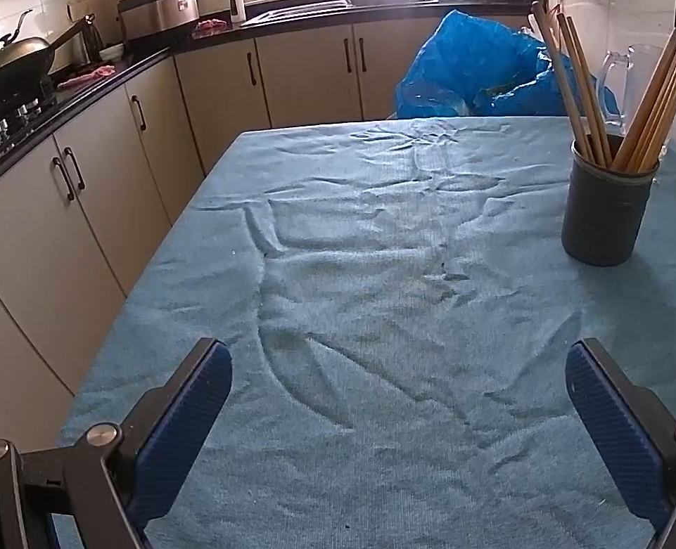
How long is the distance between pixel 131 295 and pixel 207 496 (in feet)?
0.770

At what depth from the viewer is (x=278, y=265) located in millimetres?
415

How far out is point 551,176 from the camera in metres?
0.470

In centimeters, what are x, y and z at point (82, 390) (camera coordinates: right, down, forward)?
(-22.2, 10.5, 31.8)

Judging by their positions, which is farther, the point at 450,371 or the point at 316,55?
the point at 316,55

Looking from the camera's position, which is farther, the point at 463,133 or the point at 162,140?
the point at 162,140

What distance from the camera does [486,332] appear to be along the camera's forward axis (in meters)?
0.319

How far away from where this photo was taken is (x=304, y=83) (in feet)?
4.992

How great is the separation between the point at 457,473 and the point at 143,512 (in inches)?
8.41

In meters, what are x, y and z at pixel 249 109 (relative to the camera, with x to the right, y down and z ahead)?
(-0.370, -0.647, 1.618)

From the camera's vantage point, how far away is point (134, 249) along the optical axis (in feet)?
4.385

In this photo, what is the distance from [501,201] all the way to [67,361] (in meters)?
1.113

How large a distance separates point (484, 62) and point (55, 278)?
117.1 cm

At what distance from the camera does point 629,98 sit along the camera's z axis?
460 millimetres

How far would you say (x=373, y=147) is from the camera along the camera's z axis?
0.585 meters

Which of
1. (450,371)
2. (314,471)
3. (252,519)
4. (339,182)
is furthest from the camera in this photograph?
(339,182)

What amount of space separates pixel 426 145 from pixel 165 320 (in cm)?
40.8

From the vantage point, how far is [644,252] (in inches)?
13.67

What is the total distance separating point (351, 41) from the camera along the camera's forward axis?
1396 millimetres

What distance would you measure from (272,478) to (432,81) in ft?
2.597

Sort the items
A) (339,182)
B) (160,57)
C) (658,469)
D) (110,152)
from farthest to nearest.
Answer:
(160,57) → (110,152) → (339,182) → (658,469)

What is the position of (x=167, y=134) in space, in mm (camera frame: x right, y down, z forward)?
(-674, -515, 1520)
